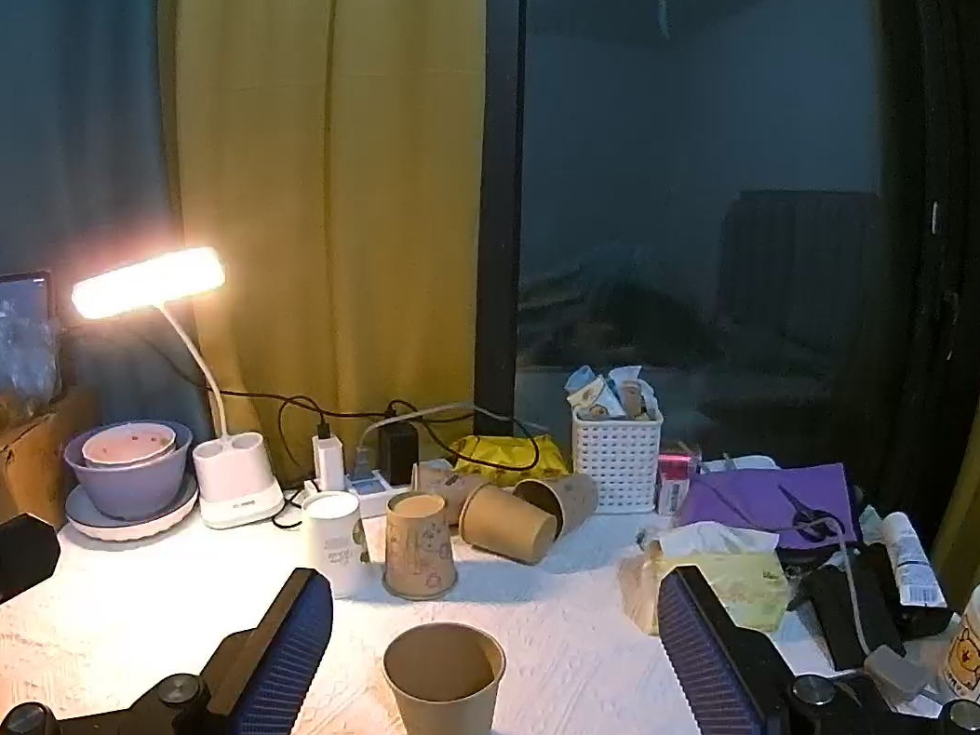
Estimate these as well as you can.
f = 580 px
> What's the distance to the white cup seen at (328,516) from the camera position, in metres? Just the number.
0.488
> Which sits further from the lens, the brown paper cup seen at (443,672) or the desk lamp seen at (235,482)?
desk lamp
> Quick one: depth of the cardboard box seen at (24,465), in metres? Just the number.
0.463
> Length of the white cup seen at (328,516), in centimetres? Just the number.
9.9
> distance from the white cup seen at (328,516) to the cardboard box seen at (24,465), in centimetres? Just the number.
36.3
